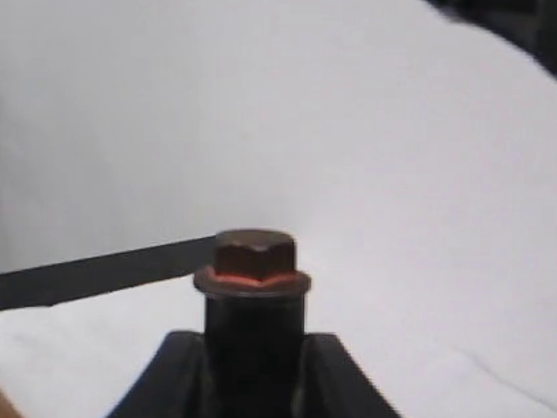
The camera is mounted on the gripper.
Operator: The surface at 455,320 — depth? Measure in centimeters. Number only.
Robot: 70.0
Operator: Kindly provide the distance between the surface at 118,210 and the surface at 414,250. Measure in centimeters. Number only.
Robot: 49.9
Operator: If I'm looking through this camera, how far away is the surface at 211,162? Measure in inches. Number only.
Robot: 34.6
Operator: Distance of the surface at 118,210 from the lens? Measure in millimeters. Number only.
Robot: 1014
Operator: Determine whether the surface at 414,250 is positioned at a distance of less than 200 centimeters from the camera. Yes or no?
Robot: Yes
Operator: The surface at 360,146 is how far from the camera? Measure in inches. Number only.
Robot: 28.9
